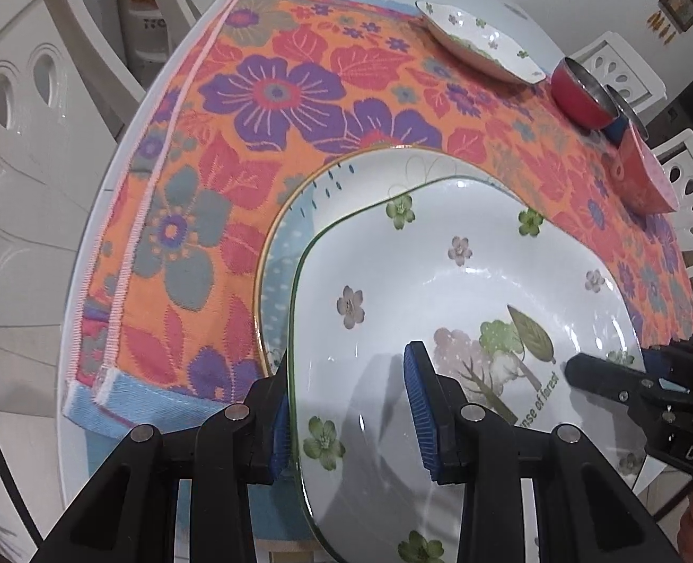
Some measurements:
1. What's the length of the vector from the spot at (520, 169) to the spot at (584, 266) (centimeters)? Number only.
14.2
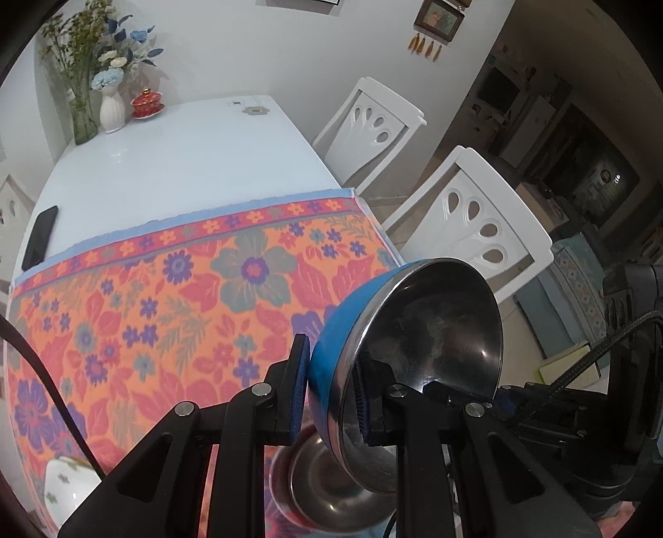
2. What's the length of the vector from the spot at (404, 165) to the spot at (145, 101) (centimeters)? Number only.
142.9
